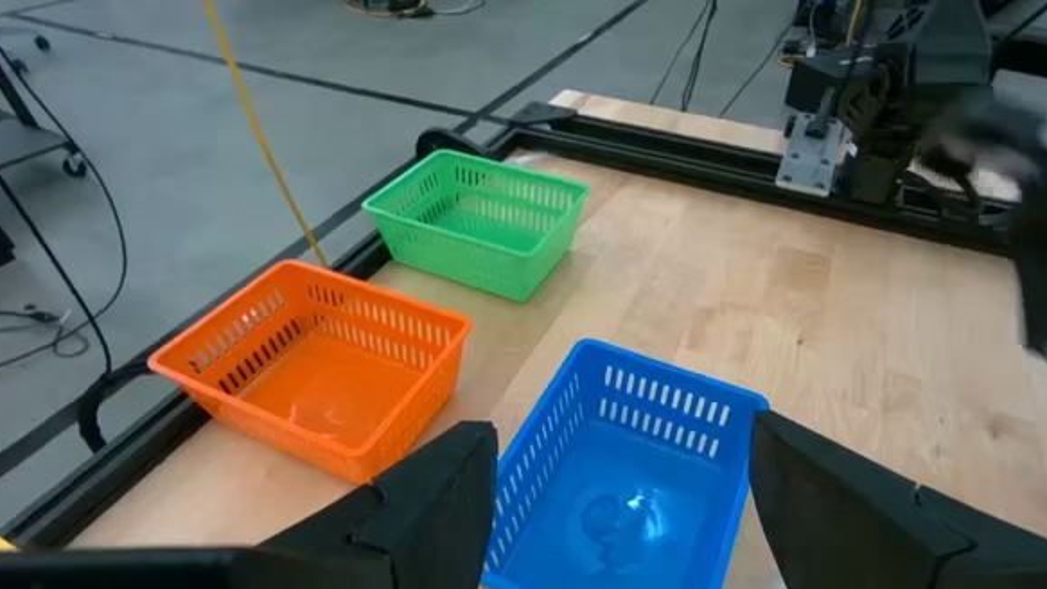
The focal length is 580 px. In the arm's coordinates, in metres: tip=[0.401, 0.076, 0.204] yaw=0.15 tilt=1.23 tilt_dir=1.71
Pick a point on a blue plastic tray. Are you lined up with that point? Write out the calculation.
Blue plastic tray: pixel (620, 491)
Going straight down, the gripper lands: below the image
Gap right in the image ≈ 0.026 m
Gap up in the image ≈ 0.126 m
Image right, in the arm's axes = (cos(yaw), sin(yaw)) = (cos(0.15), sin(0.15)) = (0.989, 0.149)
Image up, in the arm's axes = (-sin(yaw), cos(yaw)) = (-0.149, 0.989)
Move = gap right · image right + gap up · image up = 0.026 · (0.989, 0.149) + 0.126 · (-0.149, 0.989) = (0.007, 0.128) m
Goal = tip + move = (0.401, 0.076) + (0.007, 0.128) = (0.408, 0.204) m
Length of the move = √(0.007² + 0.128²) = 0.128 m
Lined up (within 0.02 m)? 0.128 ≥ 0.02, so no
